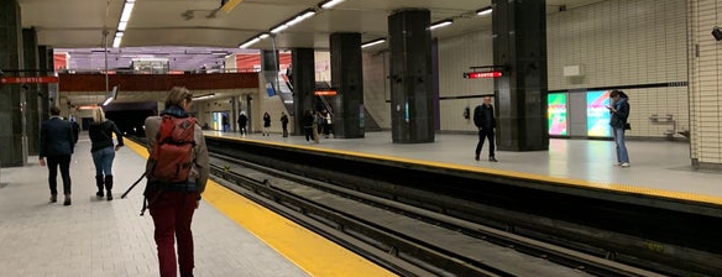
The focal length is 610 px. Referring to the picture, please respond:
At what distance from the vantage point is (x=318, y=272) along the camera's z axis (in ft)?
15.3

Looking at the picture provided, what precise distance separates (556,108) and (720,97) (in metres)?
13.2

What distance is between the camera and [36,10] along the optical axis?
1957 centimetres

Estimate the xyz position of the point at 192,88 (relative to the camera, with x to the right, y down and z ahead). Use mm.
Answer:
(-11223, -3328, 40452)

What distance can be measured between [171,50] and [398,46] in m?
27.6

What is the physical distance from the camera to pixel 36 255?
555 centimetres

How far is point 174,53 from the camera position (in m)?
47.9

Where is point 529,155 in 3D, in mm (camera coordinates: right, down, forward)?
(4057, 402, 14934)

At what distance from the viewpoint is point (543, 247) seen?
742 centimetres

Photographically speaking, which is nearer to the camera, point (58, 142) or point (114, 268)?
point (114, 268)

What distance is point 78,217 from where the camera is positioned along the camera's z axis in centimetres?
778

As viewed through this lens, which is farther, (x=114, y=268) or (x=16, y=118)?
(x=16, y=118)

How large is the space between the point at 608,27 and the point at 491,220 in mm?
13886

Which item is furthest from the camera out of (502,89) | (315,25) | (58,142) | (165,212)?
(315,25)

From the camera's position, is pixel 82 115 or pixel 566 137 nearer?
pixel 566 137

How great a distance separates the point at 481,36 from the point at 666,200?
70.0ft

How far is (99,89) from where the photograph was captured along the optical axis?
126ft

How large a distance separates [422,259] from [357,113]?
785 inches

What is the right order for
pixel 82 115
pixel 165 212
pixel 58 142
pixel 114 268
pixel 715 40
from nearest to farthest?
pixel 165 212 < pixel 114 268 < pixel 58 142 < pixel 715 40 < pixel 82 115

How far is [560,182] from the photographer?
9.03 meters

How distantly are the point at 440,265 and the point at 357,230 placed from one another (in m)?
2.52

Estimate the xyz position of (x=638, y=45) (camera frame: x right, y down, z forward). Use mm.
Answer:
(8958, -3017, 20149)

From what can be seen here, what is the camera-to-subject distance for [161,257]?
4007 mm
